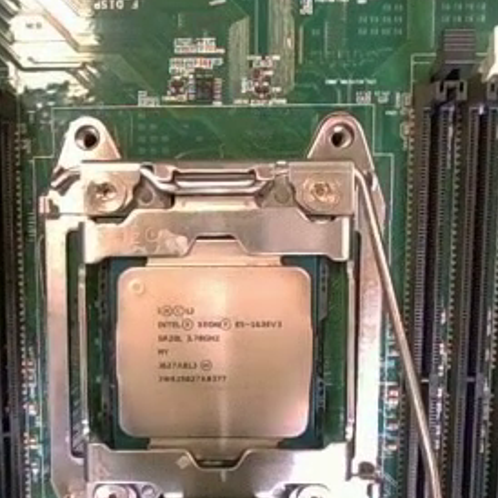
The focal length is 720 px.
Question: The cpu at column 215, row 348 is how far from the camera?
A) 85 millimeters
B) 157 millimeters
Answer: B)

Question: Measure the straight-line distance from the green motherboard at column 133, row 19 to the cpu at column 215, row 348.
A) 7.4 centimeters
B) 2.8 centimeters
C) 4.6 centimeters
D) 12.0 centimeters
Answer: A)

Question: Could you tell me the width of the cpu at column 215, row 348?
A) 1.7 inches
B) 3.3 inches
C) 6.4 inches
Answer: A)

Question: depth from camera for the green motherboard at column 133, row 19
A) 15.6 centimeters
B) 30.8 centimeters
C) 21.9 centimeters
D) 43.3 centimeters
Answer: A)

